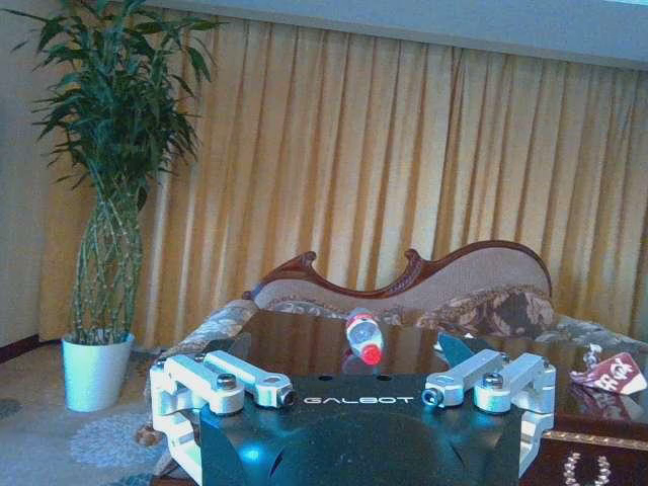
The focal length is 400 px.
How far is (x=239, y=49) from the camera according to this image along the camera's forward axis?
8.718ft

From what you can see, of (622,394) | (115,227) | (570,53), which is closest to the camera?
(622,394)

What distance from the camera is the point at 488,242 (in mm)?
2238

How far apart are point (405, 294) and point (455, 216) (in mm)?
868

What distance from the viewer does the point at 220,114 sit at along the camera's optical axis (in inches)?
105.36

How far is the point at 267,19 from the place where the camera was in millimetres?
2601

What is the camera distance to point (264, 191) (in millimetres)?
2712

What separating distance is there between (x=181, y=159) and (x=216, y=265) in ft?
2.476

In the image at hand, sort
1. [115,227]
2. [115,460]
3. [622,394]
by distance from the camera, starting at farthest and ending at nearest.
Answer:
[115,227] → [115,460] → [622,394]

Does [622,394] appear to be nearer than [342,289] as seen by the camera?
Yes

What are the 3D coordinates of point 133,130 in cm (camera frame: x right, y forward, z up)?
(-94.3, 194.1, 57.6)

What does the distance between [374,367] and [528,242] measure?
2429 mm

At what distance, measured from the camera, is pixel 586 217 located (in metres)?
2.778

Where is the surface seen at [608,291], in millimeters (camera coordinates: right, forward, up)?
(2010, 2822, -308)

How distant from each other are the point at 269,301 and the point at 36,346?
5.912 feet

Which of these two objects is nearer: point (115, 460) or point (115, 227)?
point (115, 460)

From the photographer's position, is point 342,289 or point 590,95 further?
point 590,95

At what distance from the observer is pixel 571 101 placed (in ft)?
9.029

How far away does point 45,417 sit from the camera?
1874 millimetres

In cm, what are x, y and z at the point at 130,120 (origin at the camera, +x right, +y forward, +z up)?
(-95.3, 193.2, 61.8)

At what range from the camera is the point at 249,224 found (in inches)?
107.30

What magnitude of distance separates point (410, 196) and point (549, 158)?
1.014 metres

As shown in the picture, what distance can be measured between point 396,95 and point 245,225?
134.9 cm
